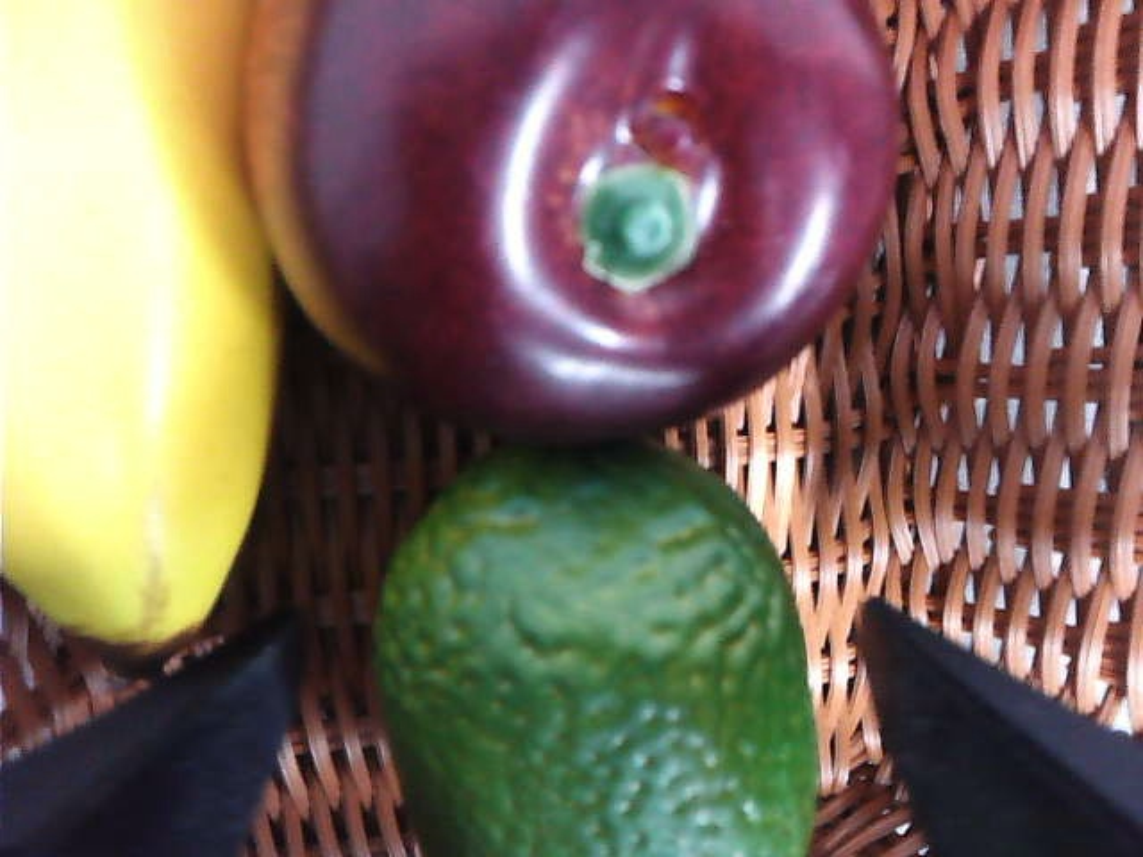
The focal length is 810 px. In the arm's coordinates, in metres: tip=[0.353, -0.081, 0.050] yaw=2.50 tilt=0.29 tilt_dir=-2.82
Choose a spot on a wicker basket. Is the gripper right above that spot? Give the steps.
Wicker basket: at (1001, 357)
Spot straight below the gripper: (591, 623)
Error right in the picture ≈ 0.067 m
Error up in the picture ≈ 0.039 m
Picture right, in the arm's axes = (cos(yaw), sin(yaw)) = (cos(2.50), sin(2.50)) = (-0.801, 0.598)
Picture up, in the arm's axes = (-sin(yaw), cos(yaw)) = (-0.598, -0.801)
Move = error right * picture right + error up * picture up = 0.067 * (-0.801, 0.598) + 0.039 * (-0.598, -0.801) = (-0.077, 0.009) m
Target = tip + move = (0.353, -0.081) + (-0.077, 0.009) = (0.276, -0.072) m
Length of the move = sqrt((-0.077)^2 + 0.009^2) = 0.078 m
Lined up (within 0.02 m)? 0.078 >= 0.02, so no
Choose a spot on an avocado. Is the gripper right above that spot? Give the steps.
Avocado: at (600, 661)
Spot straight below the gripper: (591, 623)
Error right in the picture ≈ -0.005 m
Error up in the picture ≈ 0.009 m (measured parallel to the ground, though from here the point appears below the landing spot)
Picture right, in the arm's axes = (cos(yaw), sin(yaw)) = (cos(2.50), sin(2.50)) = (-0.801, 0.598)
Picture up, in the arm's axes = (-sin(yaw), cos(yaw)) = (-0.598, -0.801)
Move = error right * picture right + error up * picture up = -0.005 * (-0.801, 0.598) + 0.009 * (-0.598, -0.801) = (-0.001, -0.010) m
Target = tip + move = (0.353, -0.081) + (-0.001, -0.010) = (0.352, -0.091) m
Length of the move = sqrt((-0.001)^2 + (-0.010)^2) = 0.010 m
Lined up (within 0.02 m)? 0.010 < 0.02, so yes
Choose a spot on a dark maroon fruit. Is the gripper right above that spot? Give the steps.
Dark maroon fruit: at (590, 199)
Spot straight below the gripper: (591, 623)
Error right in the picture ≈ -0.006 m
Error up in the picture ≈ 0.057 m
Picture right, in the arm's axes = (cos(yaw), sin(yaw)) = (cos(2.50), sin(2.50)) = (-0.801, 0.598)
Picture up, in the arm's axes = (-sin(yaw), cos(yaw)) = (-0.598, -0.801)
Move = error right * picture right + error up * picture up = -0.006 * (-0.801, 0.598) + 0.057 * (-0.598, -0.801) = (-0.029, -0.049) m
Target = tip + move = (0.353, -0.081) + (-0.029, -0.049) = (0.324, -0.130) m
Length of the move = sqrt((-0.029)^2 + (-0.049)^2) = 0.057 m
Lined up (within 0.02 m)? 0.057 >= 0.02, so no
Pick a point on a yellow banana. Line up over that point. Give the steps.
Yellow banana: at (127, 304)
Spot straight below the gripper: (591, 623)
Error right in the picture ≈ -0.054 m
Error up in the picture ≈ 0.047 m
Picture right, in the arm's axes = (cos(yaw), sin(yaw)) = (cos(2.50), sin(2.50)) = (-0.801, 0.598)
Picture up, in the arm's axes = (-sin(yaw), cos(yaw)) = (-0.598, -0.801)
Move = error right * picture right + error up * picture up = -0.054 * (-0.801, 0.598) + 0.047 * (-0.598, -0.801) = (0.015, -0.070) m
Target = tip + move = (0.353, -0.081) + (0.015, -0.070) = (0.368, -0.151) m
Length of the move = sqrt(0.015^2 + (-0.070)^2) = 0.072 m
Lined up before the move (within 0.02 m)? 0.072 >= 0.02, so no
